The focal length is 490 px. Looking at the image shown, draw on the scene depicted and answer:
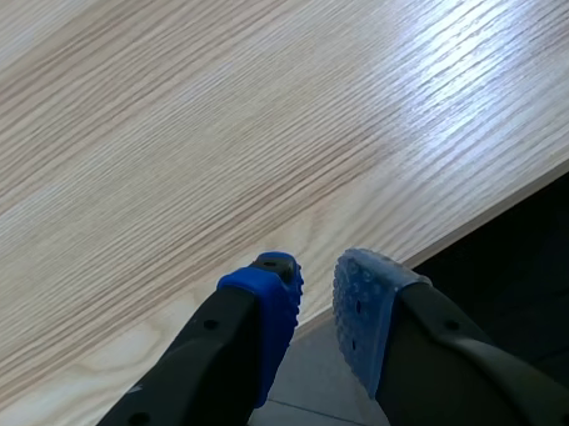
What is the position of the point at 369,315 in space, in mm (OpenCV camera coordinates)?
(23, 28, 133)

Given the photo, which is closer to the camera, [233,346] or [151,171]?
[233,346]

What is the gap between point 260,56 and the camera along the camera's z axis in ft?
0.71

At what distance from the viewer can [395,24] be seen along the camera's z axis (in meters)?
0.20

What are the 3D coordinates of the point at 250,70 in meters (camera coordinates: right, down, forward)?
(-0.015, -0.061, 0.215)

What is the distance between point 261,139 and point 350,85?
41 millimetres

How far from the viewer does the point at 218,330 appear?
4.20 inches

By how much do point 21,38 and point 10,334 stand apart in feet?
0.53

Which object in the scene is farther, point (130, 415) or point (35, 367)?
point (35, 367)

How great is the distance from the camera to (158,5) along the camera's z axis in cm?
24.6

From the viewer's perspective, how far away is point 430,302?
0.380 ft

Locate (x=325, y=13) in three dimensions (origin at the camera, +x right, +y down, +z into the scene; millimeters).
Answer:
(17, -84, 213)

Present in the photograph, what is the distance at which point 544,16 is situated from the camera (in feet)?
0.60

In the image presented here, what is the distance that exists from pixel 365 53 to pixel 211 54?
6.9 centimetres

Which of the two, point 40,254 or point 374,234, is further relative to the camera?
point 40,254

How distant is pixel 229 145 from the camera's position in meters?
0.21

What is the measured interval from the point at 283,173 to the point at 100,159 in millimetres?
89

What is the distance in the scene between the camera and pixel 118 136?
8.91 inches

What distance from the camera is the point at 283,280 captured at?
135mm

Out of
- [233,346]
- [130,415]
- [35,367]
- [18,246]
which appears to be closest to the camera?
[130,415]

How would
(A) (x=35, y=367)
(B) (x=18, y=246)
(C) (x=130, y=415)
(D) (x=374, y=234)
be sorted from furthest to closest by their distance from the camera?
1. (B) (x=18, y=246)
2. (A) (x=35, y=367)
3. (D) (x=374, y=234)
4. (C) (x=130, y=415)

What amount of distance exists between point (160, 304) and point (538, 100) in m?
0.16

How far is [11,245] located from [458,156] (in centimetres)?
19.7
